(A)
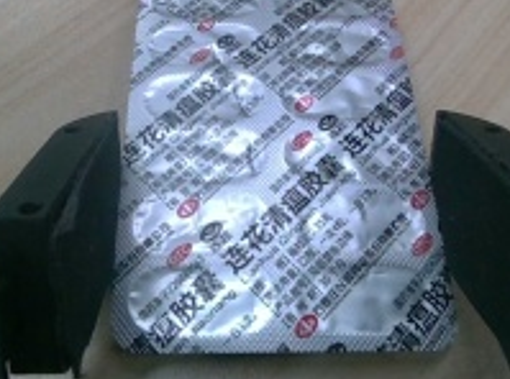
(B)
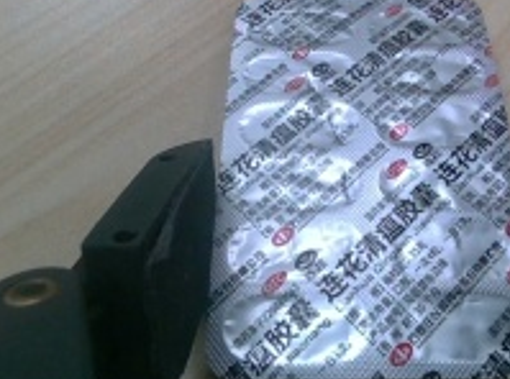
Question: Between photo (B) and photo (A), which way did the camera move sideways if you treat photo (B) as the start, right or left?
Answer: right

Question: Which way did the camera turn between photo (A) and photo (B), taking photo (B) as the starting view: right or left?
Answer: right

